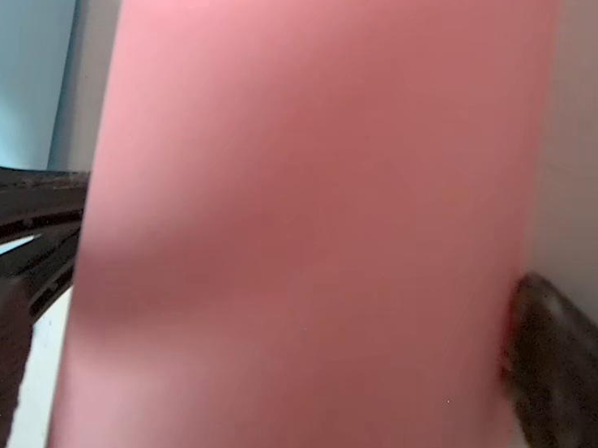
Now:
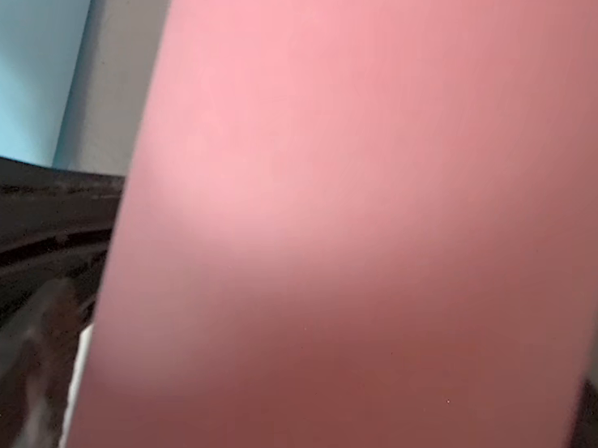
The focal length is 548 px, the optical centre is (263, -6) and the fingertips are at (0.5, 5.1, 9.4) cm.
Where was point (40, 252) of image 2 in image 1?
[8, 233]
